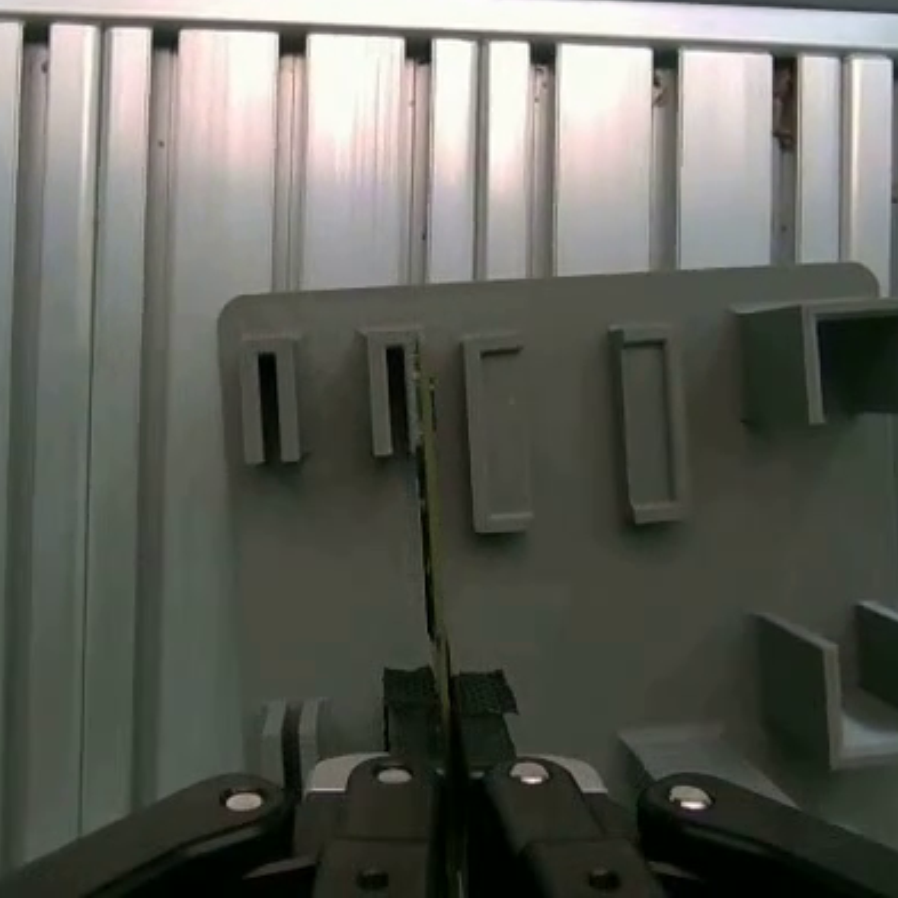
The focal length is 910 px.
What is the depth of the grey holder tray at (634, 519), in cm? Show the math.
Real size ≈ 20.6 cm
Edges: (237, 587), (897, 551)
Size in pixels = sqrt((897 - 237)^2 + (587 - 551)^2) = 661 px
Distance = focal length * real size / size in pixels = 910 * 20.6 / 661 = 28.4 cm
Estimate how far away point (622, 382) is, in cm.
27.3
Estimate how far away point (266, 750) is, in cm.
26.2
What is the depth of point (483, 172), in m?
0.287
